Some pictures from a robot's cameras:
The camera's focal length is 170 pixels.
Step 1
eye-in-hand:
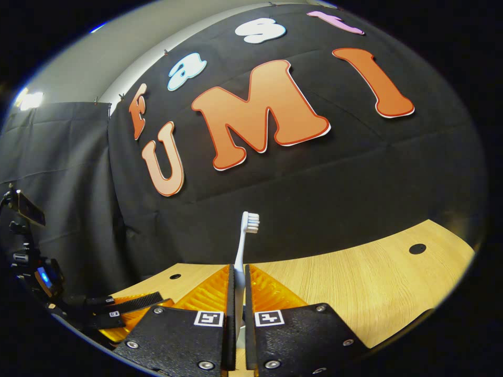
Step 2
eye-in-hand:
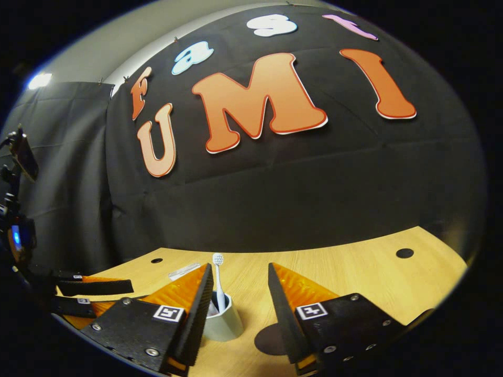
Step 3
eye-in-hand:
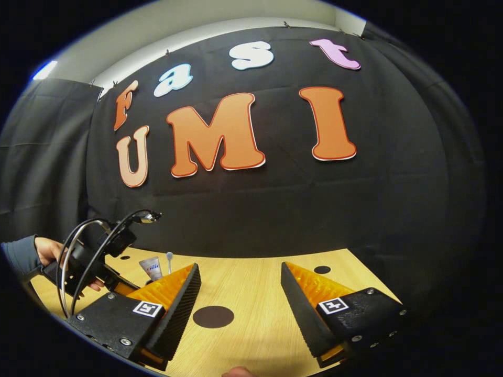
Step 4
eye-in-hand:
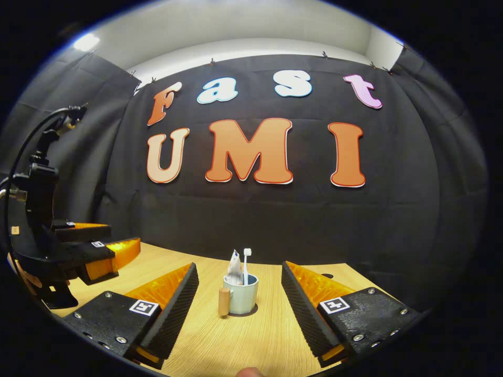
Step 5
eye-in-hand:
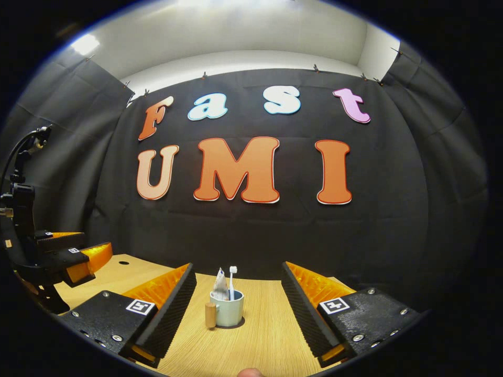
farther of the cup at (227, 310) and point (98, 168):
point (98, 168)
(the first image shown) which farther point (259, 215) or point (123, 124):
point (123, 124)
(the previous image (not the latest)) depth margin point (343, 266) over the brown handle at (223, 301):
30.4 centimeters
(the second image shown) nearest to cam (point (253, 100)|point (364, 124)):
point (364, 124)
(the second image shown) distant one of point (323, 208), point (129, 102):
point (129, 102)
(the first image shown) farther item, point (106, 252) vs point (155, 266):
point (155, 266)
